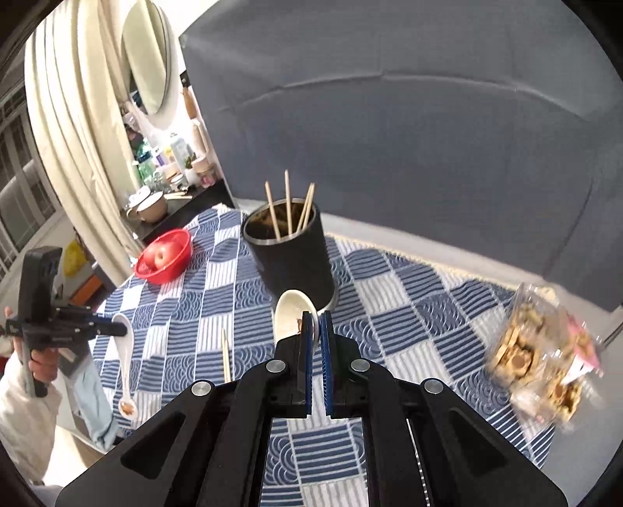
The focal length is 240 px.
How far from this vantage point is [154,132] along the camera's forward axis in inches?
33.28

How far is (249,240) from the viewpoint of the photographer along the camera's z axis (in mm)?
284

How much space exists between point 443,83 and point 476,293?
33.1 cm

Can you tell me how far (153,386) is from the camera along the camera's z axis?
0.31 metres

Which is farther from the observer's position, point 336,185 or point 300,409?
point 336,185

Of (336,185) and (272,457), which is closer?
(272,457)

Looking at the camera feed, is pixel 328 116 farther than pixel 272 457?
Yes

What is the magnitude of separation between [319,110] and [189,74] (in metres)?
0.49

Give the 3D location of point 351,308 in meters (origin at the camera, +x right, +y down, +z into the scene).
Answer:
(0.065, 0.078, 0.373)

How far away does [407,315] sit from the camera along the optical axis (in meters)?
0.34

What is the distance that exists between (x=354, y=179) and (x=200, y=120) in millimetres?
550

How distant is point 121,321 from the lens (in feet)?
0.74

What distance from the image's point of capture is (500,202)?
288 millimetres

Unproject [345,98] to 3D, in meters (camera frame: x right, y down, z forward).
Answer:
(0.060, -0.275, 0.341)

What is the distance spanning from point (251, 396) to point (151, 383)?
412mm

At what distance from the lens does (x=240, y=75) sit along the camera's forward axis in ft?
1.38

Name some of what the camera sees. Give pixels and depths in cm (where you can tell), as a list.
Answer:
- cream spoon (290, 316): 14.2 cm
- black cylindrical utensil holder (294, 257): 29.0 cm
- cluttered counter (164, 187)
- red basket (171, 269): 48.2 cm

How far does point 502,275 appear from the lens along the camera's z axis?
0.34m
